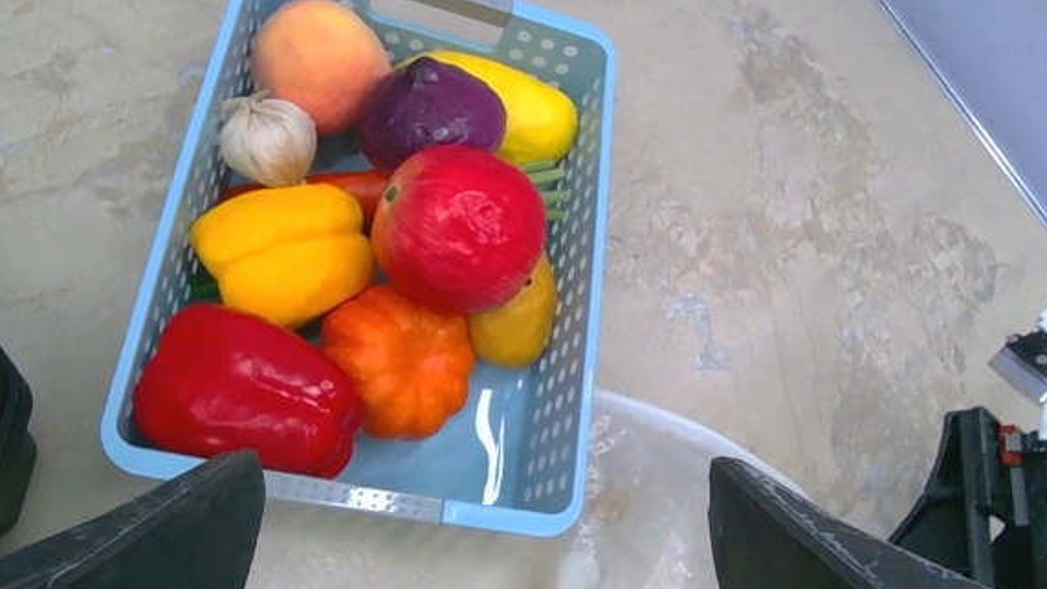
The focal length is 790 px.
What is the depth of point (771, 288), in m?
0.548
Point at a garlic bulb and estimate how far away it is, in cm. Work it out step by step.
Location: (266, 129)
Endpoints: (219, 139), (316, 139)
Size in pixels = 316 − 219 = 97 px
Physical size ≈ 4.7 cm
Depth = focal length × physical size ÷ size in pixels = 790 × 4.7 ÷ 97 = 38.3 cm
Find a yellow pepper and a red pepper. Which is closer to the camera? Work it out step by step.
Yellow pepper: at (281, 244), depth ≈ 37.4 cm
Red pepper: at (244, 389), depth ≈ 32.9 cm
Compare the depths: 32.9 < 37.4
Closer to the camera: red pepper
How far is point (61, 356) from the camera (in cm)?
39.8
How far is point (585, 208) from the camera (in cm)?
43.9
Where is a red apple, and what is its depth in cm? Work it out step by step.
Location: (461, 224)
Endpoints: (379, 202), (538, 255)
Size in pixels = √((538 − 379)² + (255 − 202)²) = 168 px
Physical size ≈ 7.6 cm
Depth = focal length × physical size ÷ size in pixels = 790 × 7.6 ÷ 168 = 35.7 cm
